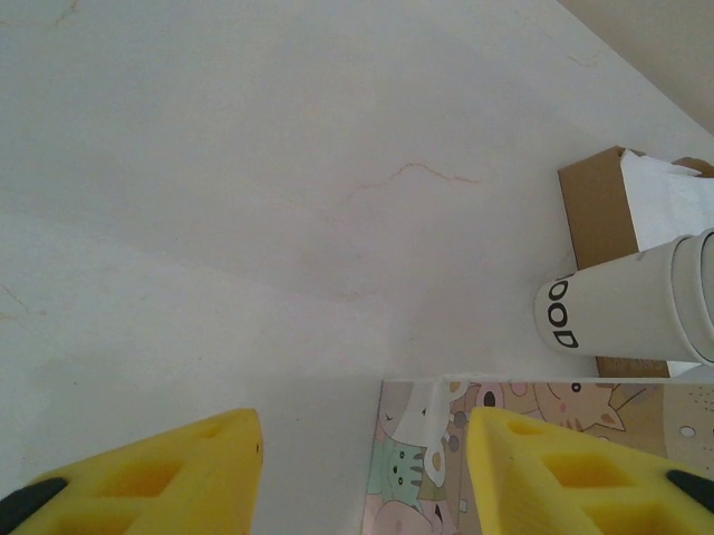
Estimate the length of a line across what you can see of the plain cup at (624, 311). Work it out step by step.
Real size ~ 10.3 cm
Edges: (537, 326), (674, 303)
Size in the image = sqrt((674 - 537)**2 + (326 - 303)**2) = 139 px
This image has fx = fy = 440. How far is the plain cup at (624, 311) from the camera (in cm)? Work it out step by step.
Distance = focal length * real size / size in the image = 440 * 10.3 / 139 = 32.6 cm
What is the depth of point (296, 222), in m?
0.27
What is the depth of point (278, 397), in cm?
23.9
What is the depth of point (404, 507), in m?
0.22
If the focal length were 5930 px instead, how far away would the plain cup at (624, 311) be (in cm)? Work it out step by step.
Distance = focal length * real size / size in the image = 5930 * 10.3 / 139 = 439.4 cm
